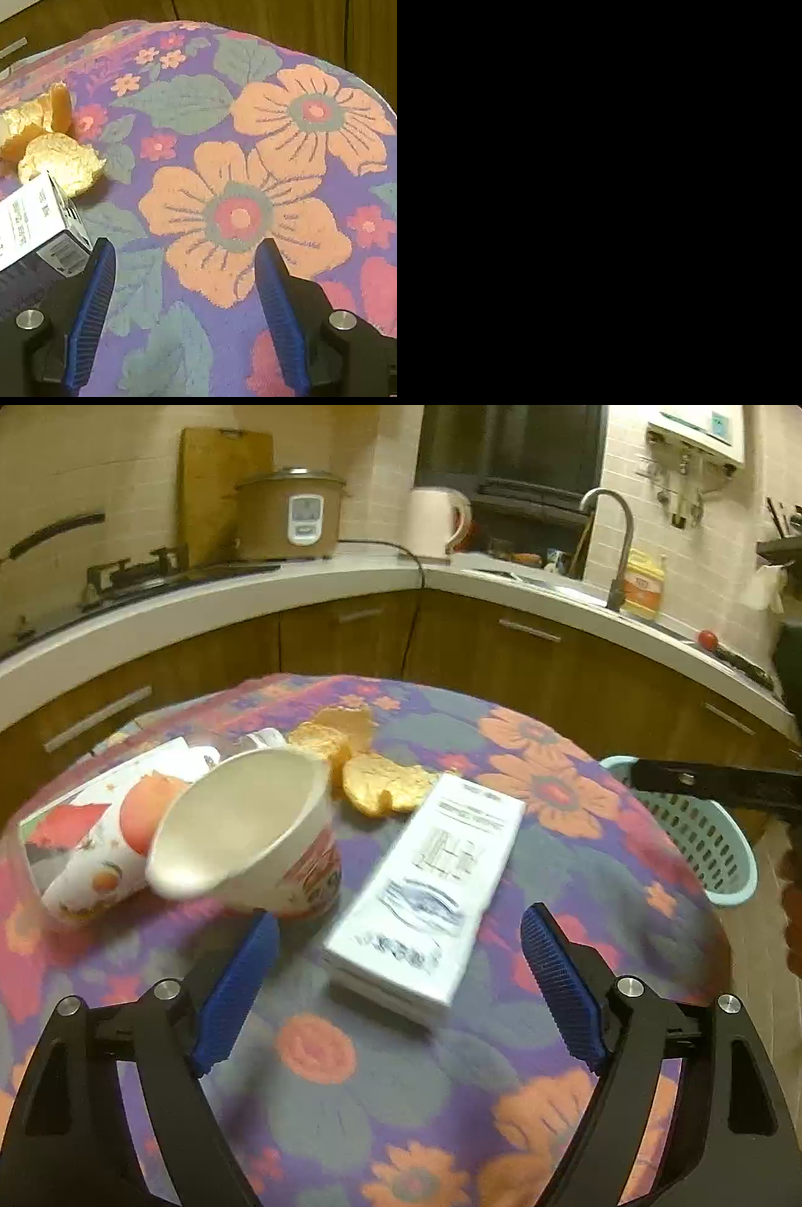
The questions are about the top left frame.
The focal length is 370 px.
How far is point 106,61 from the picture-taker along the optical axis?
14.28 inches

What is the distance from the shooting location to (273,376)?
0.496 ft

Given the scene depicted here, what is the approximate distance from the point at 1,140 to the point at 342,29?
719 mm

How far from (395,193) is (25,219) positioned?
0.21 m

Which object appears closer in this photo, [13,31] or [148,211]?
[148,211]

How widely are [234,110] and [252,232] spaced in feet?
0.34

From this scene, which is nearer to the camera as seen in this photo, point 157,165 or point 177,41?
point 157,165

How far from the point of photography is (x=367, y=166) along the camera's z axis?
0.20 m

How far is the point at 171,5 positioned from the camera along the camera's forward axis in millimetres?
526

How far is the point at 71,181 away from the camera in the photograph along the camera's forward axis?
24.1 centimetres

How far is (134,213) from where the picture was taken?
23.0 cm

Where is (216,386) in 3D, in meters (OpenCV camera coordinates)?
(0.009, 0.087, 0.155)

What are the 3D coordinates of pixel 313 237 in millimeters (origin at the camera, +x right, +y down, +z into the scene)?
(60, 21, 186)

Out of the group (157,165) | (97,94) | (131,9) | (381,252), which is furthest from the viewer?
(131,9)

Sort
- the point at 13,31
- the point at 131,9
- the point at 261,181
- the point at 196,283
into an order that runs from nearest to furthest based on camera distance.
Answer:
1. the point at 196,283
2. the point at 261,181
3. the point at 13,31
4. the point at 131,9

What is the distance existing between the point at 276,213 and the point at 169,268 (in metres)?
0.07

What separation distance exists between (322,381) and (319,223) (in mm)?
131

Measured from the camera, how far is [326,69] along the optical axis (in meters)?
0.27

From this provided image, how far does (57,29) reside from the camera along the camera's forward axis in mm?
472

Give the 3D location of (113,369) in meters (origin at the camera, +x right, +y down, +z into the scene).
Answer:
(-0.043, 0.088, 0.172)

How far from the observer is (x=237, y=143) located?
9.51 inches

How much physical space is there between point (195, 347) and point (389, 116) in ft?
0.67
